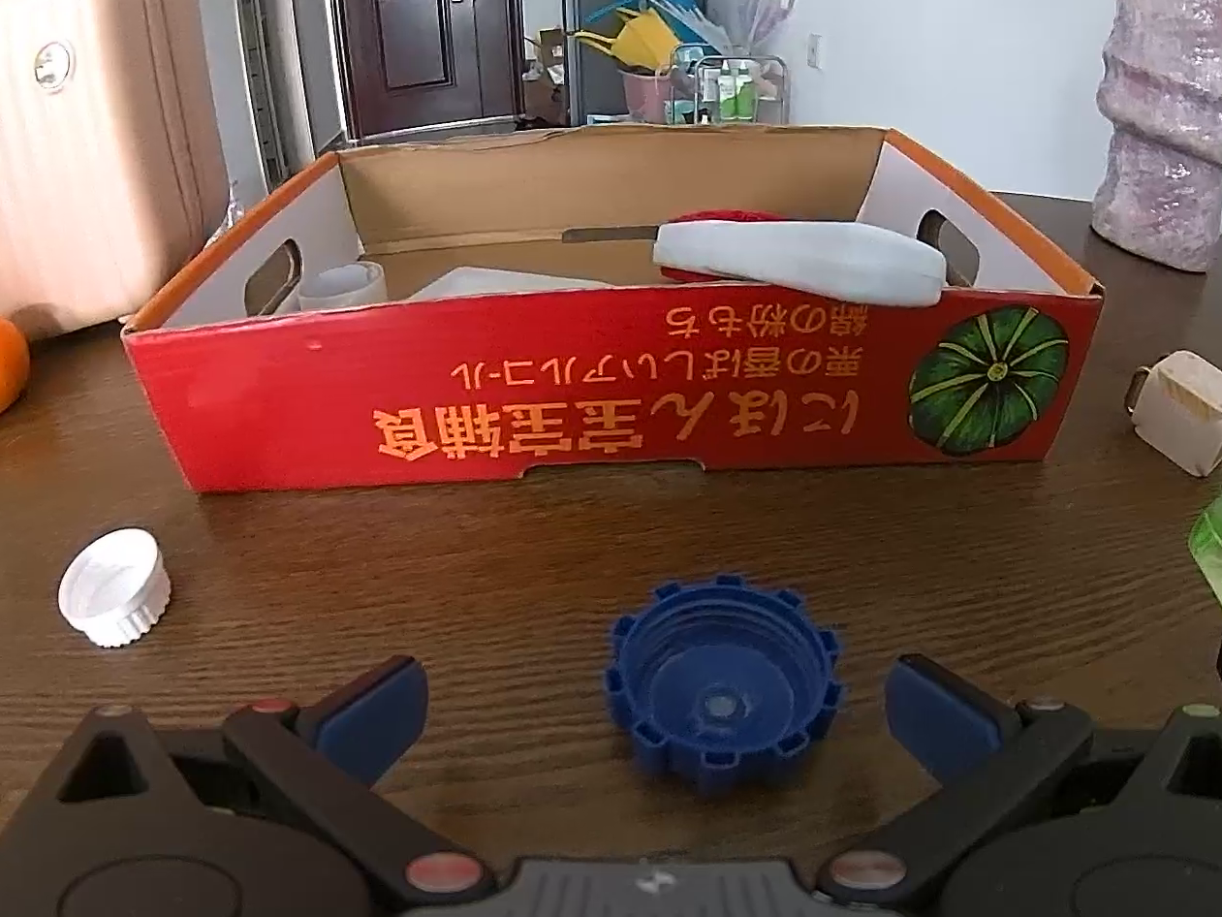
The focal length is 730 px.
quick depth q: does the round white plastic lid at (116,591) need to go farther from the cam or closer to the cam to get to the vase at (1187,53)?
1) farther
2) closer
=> 1)
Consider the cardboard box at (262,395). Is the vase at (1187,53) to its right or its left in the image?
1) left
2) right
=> 2)
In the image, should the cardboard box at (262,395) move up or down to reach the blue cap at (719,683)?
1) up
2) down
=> 2)
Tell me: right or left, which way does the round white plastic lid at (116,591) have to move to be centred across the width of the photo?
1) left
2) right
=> 2)
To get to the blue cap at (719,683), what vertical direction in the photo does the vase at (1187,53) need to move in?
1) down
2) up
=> 1)
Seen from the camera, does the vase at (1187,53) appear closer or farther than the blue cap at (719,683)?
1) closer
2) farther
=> 2)
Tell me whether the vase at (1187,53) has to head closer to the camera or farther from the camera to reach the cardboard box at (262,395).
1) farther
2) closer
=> 2)
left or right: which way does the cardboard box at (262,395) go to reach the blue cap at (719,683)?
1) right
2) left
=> 1)
